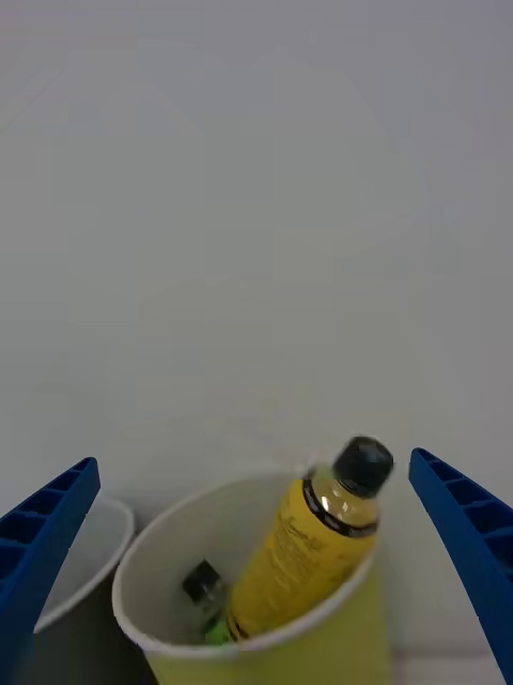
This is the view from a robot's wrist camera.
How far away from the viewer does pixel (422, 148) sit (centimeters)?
32.7 cm.

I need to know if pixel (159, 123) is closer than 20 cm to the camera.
No.

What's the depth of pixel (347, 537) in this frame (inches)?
9.9 in.

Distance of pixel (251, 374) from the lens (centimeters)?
38.6 cm.

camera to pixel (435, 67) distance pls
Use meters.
0.314 m.

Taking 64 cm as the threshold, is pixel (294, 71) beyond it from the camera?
No.

